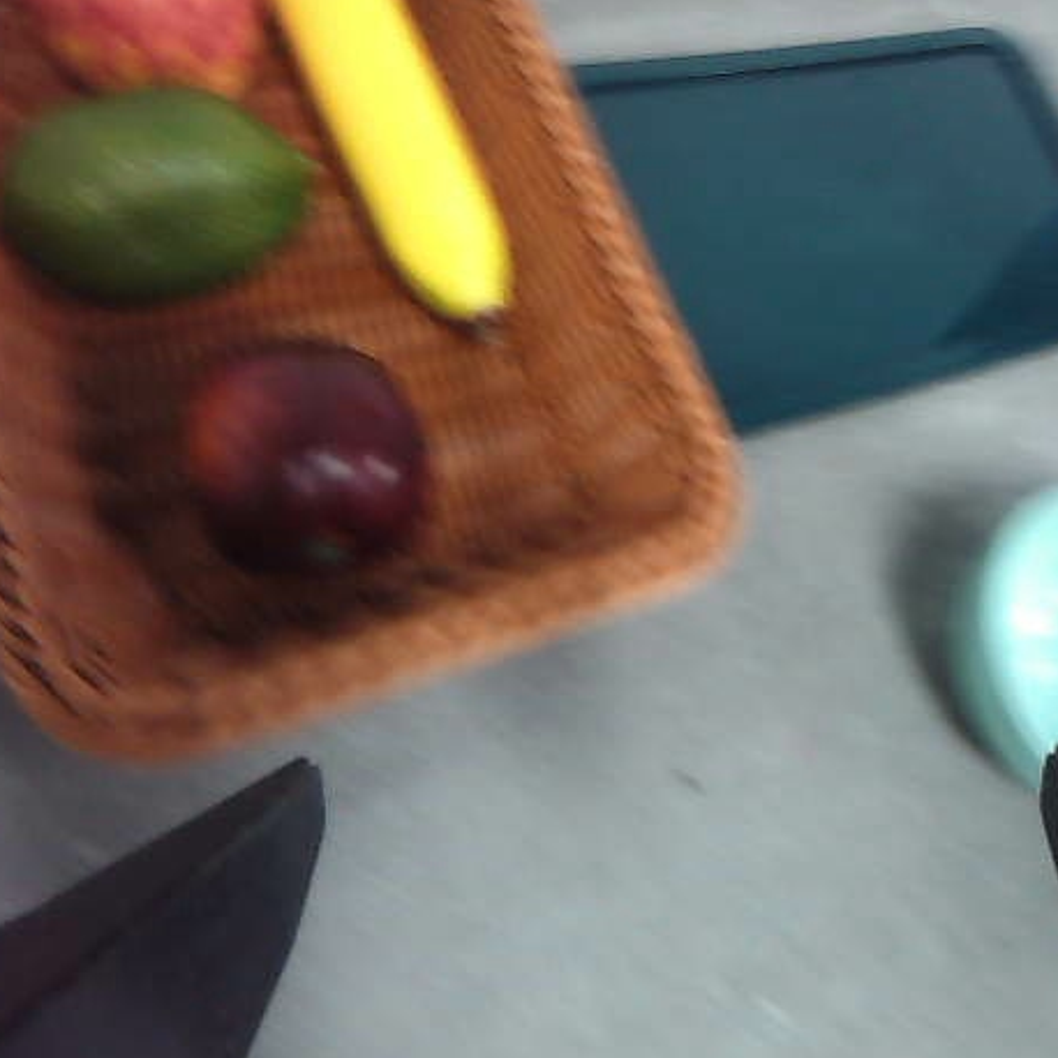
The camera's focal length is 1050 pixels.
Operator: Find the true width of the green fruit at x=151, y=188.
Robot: About 5.7 cm.
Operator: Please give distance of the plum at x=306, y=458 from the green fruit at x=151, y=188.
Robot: roughly 9.0 cm
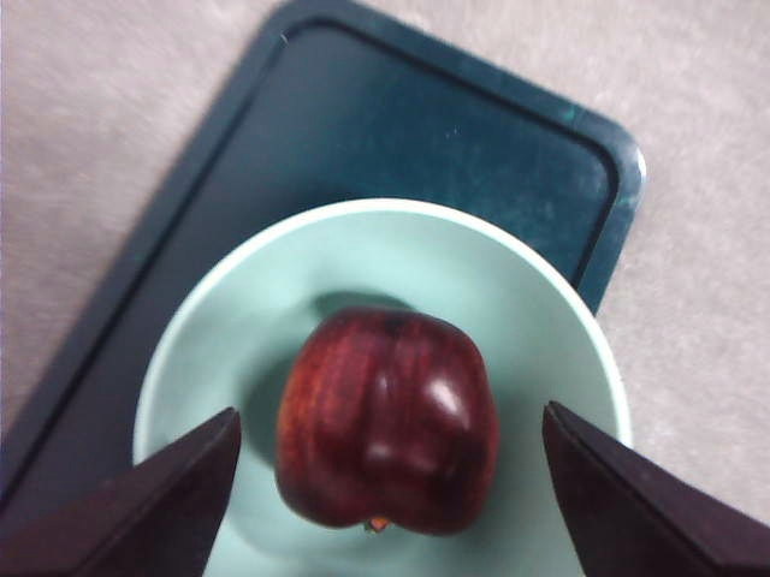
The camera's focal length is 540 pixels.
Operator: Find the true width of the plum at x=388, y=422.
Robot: About 6.1 cm.
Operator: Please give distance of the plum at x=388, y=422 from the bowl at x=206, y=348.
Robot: roughly 5.8 cm
